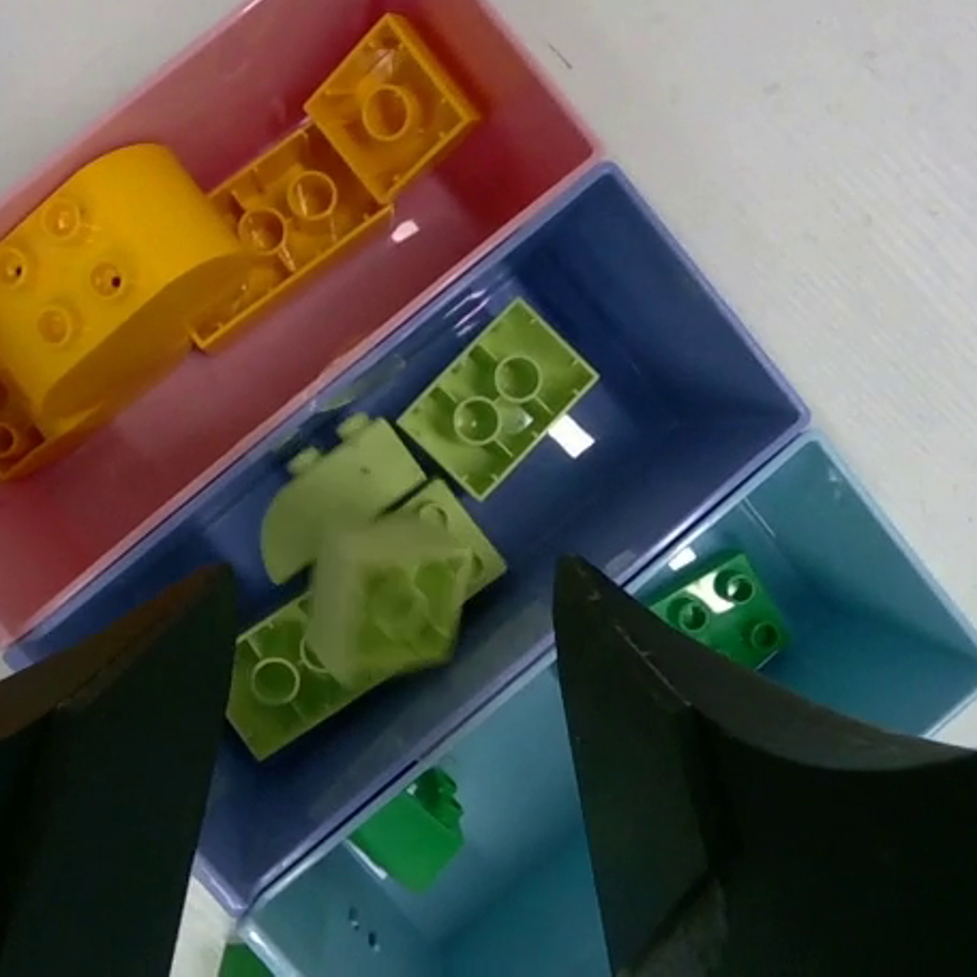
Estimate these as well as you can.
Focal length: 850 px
- Would turning the camera right reduce the error in centring the light blue plastic bin seen at <883, 650>?
- yes
- To move the light blue plastic bin seen at <883, 650> closer to the middle of the picture, which way would it have to go, right or left?
- left
